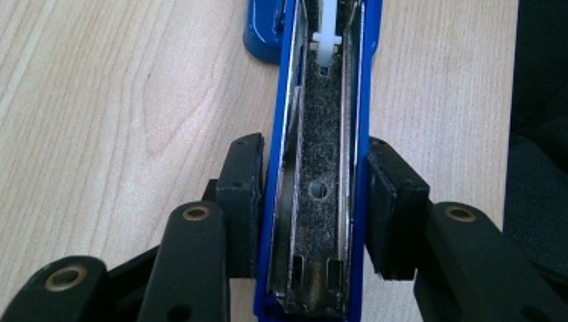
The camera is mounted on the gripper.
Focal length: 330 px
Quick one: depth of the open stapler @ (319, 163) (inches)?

3.2 inches

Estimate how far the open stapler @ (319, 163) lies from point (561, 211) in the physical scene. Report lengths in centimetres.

17.7 centimetres

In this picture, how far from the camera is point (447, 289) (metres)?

0.063 metres

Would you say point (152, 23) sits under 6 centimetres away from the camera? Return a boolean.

False

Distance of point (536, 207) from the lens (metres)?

0.184 metres

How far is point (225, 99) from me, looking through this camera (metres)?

0.118 metres

